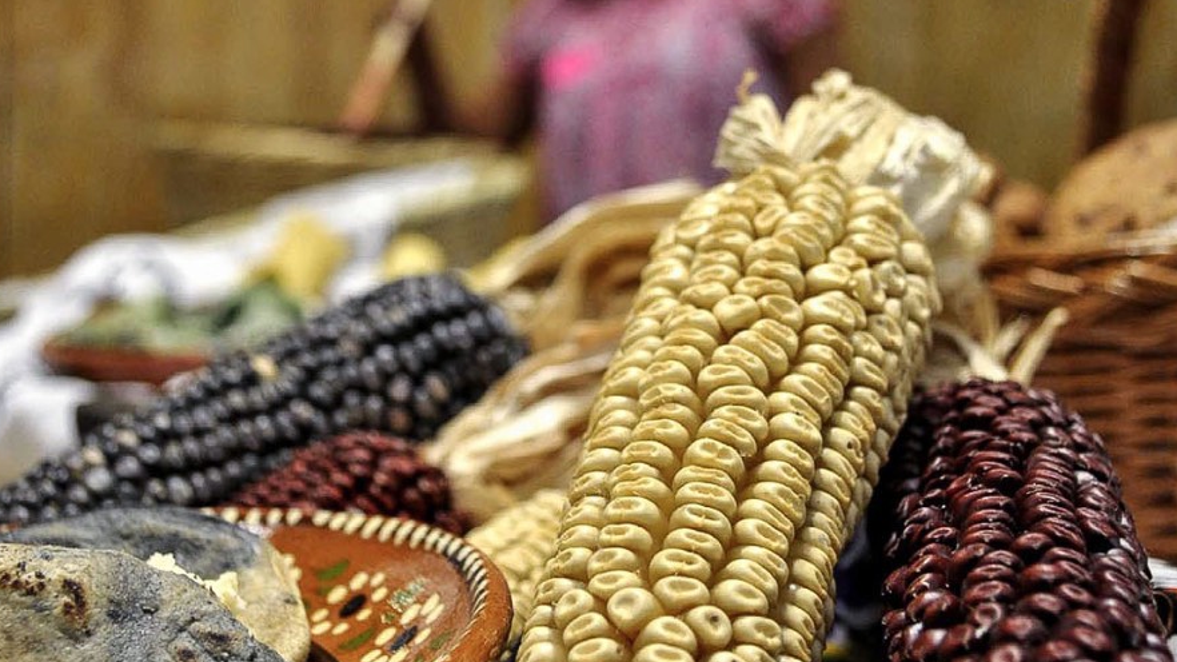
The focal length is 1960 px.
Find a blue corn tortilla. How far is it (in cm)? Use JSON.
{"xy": [198, 558], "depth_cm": 37.8}
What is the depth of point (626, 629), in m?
0.328
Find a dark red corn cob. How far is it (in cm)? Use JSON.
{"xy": [1034, 653], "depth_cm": 31.5}
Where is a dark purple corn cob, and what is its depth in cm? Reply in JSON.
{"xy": [272, 405], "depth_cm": 51.5}
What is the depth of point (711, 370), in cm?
36.5
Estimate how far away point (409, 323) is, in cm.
53.1
